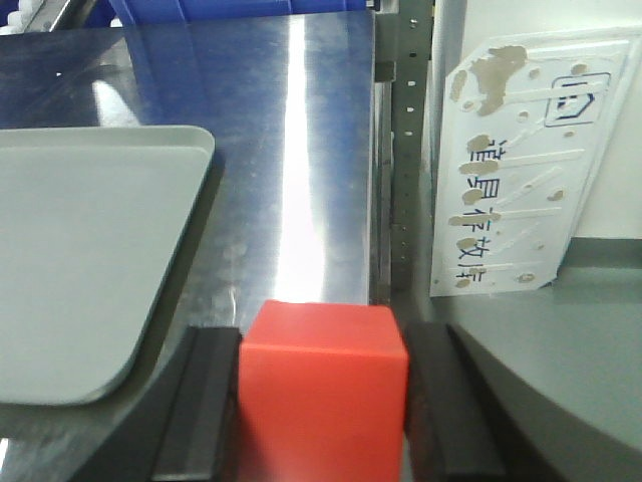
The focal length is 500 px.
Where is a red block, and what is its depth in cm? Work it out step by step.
Pixel: (323, 386)
Endpoints: (238, 390), (406, 396)
Span in the image = √((406 - 238)² + (396 - 390)²) = 168 px
True span ≈ 3.2 cm
Distance = focal length × true span / span in the image = 500 × 3.2 / 168 = 9.5 cm
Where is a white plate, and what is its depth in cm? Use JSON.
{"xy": [95, 261], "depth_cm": 33.9}
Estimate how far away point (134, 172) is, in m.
0.404
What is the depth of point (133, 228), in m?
0.359
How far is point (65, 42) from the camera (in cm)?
61.0
